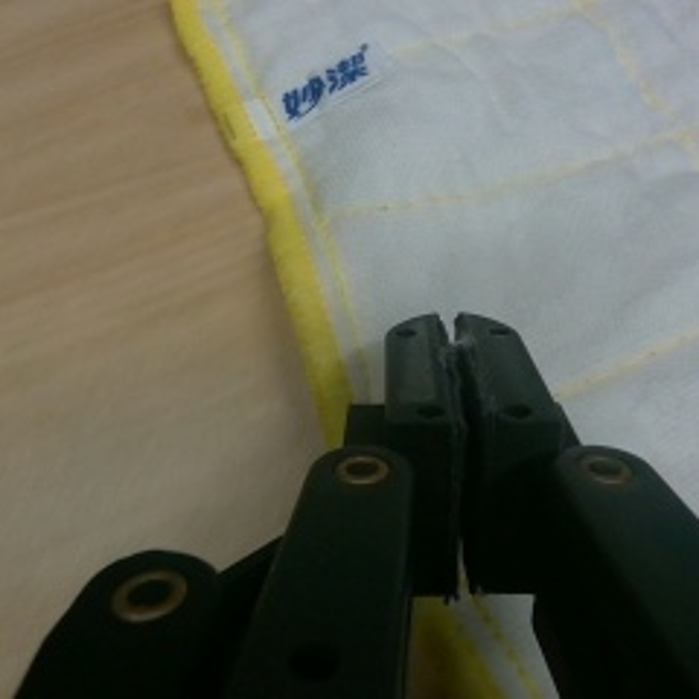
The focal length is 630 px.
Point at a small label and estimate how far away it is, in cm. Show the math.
Pixel: (359, 68)
Edges: (283, 112), (379, 56)
Apparent span = sqrt((379 - 283)**2 + (112 - 56)**2) = 111 px
Actual span ~ 2.8 cm
Distance = focal length * actual span / apparent span = 630 * 2.8 / 111 = 15.9 cm
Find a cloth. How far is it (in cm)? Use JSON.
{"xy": [685, 182], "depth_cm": 13.9}
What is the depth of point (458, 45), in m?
0.16
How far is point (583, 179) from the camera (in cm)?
13.9
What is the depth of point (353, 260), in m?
0.12
